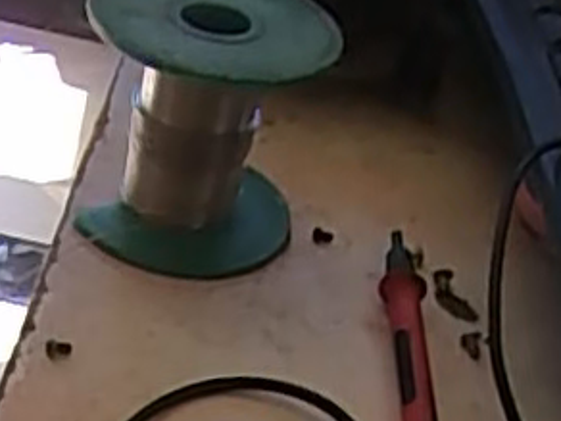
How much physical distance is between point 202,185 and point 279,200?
0.038 m

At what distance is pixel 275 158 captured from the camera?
1.320 feet

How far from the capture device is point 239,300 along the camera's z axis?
32.9cm

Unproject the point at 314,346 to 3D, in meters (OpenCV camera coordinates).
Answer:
(0.009, 0.037, 0.322)

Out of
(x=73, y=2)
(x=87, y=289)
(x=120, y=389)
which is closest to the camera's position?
(x=120, y=389)

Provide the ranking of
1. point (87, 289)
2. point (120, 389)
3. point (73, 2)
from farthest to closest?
point (73, 2) → point (87, 289) → point (120, 389)

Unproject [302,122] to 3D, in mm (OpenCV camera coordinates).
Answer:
(7, -31, 420)

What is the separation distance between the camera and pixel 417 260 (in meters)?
0.356

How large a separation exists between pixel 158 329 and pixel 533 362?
10.6cm

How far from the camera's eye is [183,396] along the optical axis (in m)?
0.293

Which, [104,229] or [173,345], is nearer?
[173,345]

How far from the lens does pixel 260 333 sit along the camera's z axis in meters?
0.321

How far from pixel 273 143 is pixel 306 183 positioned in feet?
0.091

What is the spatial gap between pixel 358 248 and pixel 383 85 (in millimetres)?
89

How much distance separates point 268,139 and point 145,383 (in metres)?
0.138

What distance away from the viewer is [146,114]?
1.090 ft

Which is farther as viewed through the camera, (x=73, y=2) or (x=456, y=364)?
(x=73, y=2)

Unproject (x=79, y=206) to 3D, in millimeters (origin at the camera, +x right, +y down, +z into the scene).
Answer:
(-60, -1, 349)

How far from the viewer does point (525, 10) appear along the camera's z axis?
0.413 meters

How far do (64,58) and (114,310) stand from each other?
1604 mm

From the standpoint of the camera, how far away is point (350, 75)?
1.407 ft

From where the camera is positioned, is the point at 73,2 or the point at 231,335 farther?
the point at 73,2

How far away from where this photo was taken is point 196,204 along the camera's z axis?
34.4 cm
